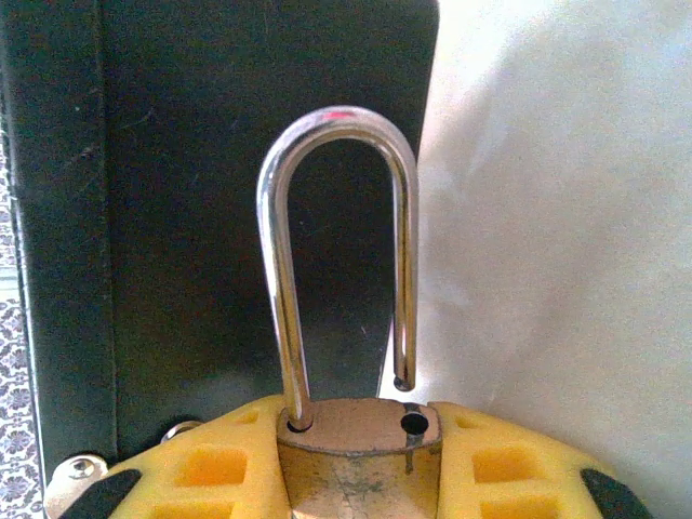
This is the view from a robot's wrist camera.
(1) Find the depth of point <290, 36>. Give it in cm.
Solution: roughly 7.2 cm
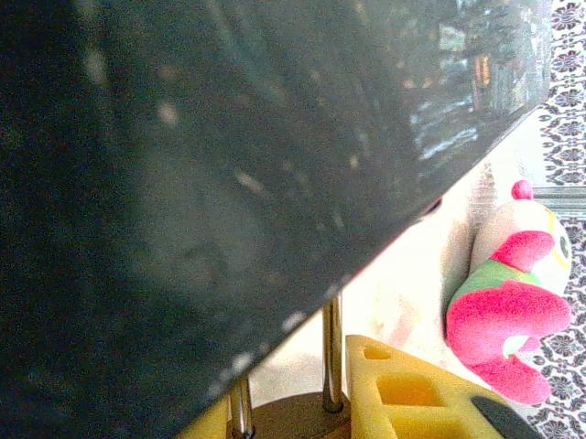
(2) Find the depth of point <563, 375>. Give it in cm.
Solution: roughly 51.0 cm
